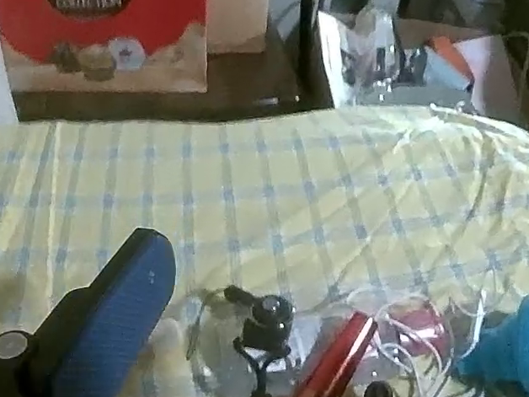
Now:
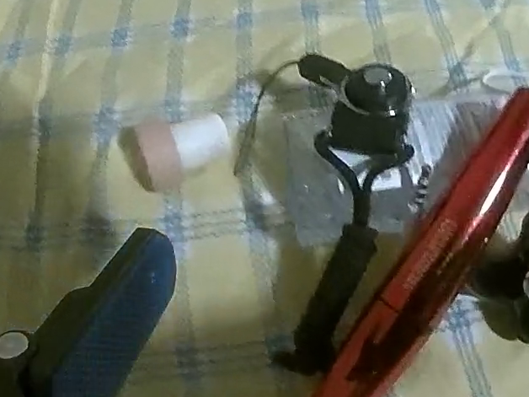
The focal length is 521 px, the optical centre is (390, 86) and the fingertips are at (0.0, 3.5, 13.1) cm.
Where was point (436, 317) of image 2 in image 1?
out of view
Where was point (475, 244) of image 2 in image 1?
out of view
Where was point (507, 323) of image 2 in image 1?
out of view
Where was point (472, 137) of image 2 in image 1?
[330, 340]
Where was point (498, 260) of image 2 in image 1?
out of view
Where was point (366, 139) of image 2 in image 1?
[264, 342]
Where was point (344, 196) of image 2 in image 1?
[251, 375]
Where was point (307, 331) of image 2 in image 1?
out of view
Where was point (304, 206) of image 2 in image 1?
[229, 379]
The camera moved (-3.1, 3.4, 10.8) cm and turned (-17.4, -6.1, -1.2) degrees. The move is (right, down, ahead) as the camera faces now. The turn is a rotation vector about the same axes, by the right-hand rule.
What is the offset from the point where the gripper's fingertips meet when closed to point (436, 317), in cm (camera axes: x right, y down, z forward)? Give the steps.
Same point in image 1: out of view, so can't triangulate
Estimated depth ≈ 13.5 cm
Right of the camera ≈ 1.3 cm
Down from the camera ≈ 6.5 cm
From the fingertips = (right, down, depth) − fingertips = (1.3, 6.5, 13.5) − (0.0, 3.5, 13.1) = (1.3, 3.0, 0.4) cm
Between the fingers? no
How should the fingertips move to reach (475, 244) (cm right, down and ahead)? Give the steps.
Same point in image 1: out of view, so can't triangulate
Estimated depth ≈ 14.0 cm
Right of the camera ≈ 2.4 cm
Down from the camera ≈ 4.5 cm
From the fingertips = (right, down, depth) − fingertips = (2.4, 4.5, 14.0) − (0.0, 3.5, 13.1) = (2.4, 1.0, 0.9) cm
Between the fingers? maybe
